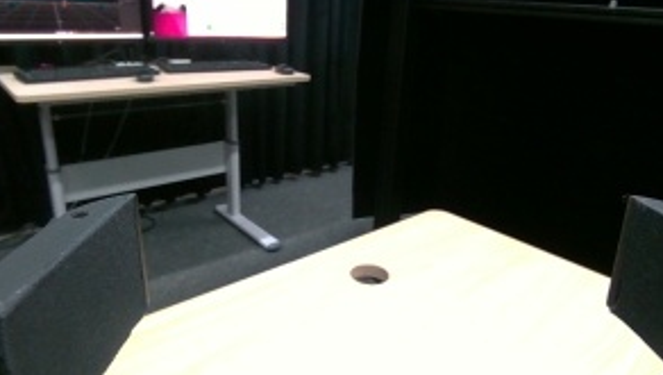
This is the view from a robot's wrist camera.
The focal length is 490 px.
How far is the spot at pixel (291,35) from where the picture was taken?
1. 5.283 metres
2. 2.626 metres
2. 2.626 metres
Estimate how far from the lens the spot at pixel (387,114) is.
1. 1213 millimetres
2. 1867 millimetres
2. 1867 millimetres
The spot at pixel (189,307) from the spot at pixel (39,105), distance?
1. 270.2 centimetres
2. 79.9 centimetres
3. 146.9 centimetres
3. 146.9 centimetres
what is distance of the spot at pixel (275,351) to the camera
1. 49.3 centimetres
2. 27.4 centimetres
1. 49.3 centimetres
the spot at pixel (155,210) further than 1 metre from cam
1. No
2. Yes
2. Yes
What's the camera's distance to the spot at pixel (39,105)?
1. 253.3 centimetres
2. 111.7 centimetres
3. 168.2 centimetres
3. 168.2 centimetres
